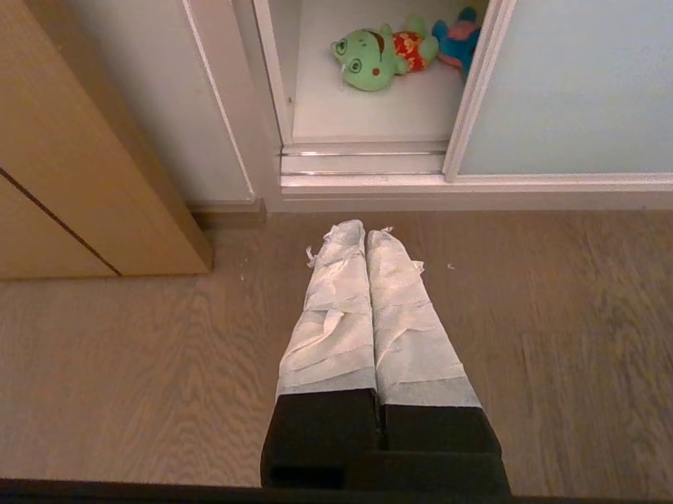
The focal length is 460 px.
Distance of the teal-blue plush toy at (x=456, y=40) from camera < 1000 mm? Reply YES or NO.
YES
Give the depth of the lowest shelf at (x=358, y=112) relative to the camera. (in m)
Around 0.841 m
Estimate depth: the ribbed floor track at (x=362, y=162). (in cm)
Around 80.6 cm
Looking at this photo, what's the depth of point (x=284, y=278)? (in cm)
Around 78.9 cm
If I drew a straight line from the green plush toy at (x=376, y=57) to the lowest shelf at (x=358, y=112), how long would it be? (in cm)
Around 9.8 cm
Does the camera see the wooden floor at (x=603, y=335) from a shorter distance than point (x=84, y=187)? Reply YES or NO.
NO
